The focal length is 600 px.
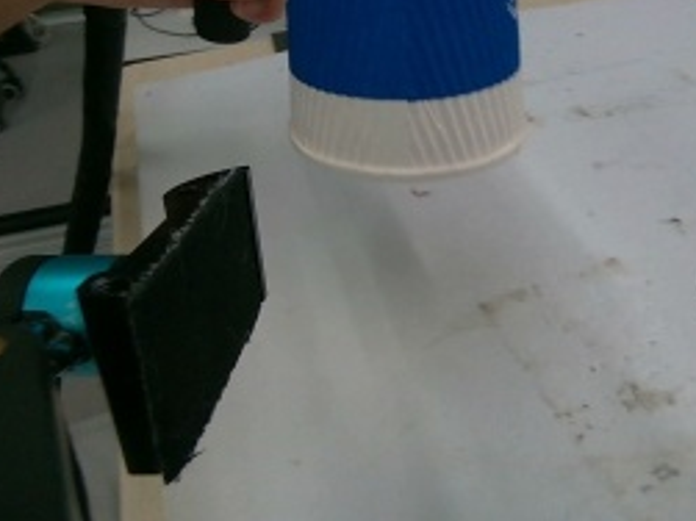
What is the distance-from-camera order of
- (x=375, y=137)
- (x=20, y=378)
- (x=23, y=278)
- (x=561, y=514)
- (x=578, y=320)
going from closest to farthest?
1. (x=20, y=378)
2. (x=23, y=278)
3. (x=375, y=137)
4. (x=561, y=514)
5. (x=578, y=320)

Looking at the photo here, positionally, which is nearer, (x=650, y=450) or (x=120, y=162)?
(x=650, y=450)

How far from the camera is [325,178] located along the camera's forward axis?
35.6 centimetres

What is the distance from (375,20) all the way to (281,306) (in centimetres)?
15.5

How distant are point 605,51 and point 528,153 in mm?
169

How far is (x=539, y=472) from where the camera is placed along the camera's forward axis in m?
0.206

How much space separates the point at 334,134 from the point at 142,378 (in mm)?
118

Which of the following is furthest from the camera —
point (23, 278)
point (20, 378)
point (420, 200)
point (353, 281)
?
point (420, 200)

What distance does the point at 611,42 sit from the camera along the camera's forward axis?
0.461 metres

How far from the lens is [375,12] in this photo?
157mm

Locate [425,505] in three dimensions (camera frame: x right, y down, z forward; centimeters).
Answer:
(2.7, 8.2, 20.4)

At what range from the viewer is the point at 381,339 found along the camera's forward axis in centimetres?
26.1

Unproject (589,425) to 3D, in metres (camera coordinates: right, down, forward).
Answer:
(0.090, 0.062, 0.216)

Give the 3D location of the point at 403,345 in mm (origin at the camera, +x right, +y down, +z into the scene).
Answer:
(24, 36, 257)

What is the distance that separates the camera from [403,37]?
158 mm

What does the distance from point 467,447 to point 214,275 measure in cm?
15.2

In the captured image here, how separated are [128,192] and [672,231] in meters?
0.301

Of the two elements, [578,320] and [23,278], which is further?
[578,320]

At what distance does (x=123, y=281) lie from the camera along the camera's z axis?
76 mm

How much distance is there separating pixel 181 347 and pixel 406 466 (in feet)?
0.495

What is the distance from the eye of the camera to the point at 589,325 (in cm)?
25.0

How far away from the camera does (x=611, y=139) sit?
0.355 meters

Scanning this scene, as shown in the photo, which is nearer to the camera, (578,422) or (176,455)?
(176,455)
